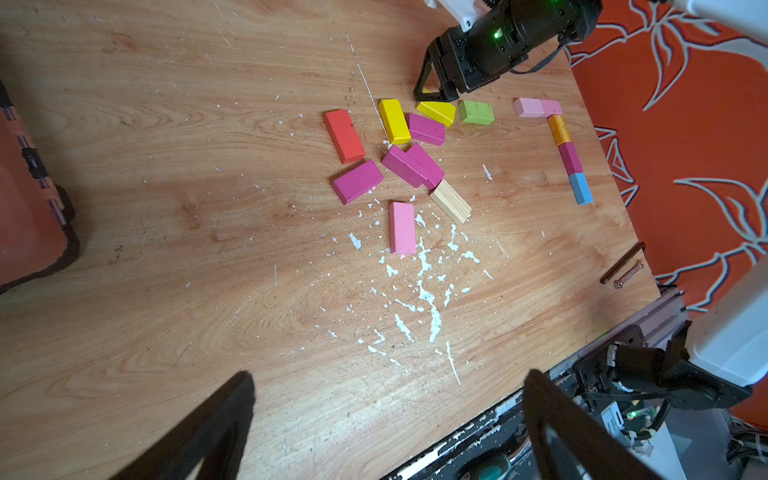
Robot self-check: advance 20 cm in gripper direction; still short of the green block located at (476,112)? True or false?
true
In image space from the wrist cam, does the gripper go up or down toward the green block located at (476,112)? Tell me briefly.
The answer is up.
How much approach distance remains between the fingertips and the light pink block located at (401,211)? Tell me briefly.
About 24.9 cm.
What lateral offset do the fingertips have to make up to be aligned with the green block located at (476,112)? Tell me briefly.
About 14.2 cm right.
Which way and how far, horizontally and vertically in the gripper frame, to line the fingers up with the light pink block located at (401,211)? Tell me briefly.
Go 1.7 cm right and 4.2 cm down.
